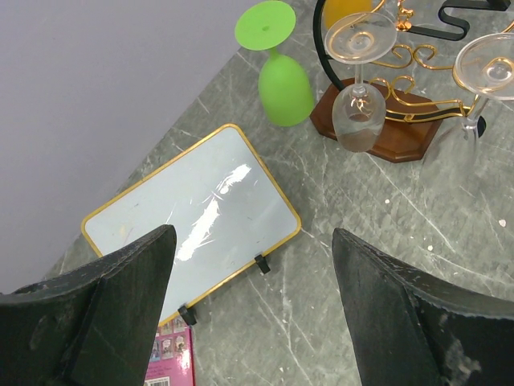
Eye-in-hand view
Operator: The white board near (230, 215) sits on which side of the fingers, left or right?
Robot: Left
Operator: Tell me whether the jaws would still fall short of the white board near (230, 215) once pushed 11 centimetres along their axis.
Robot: Yes
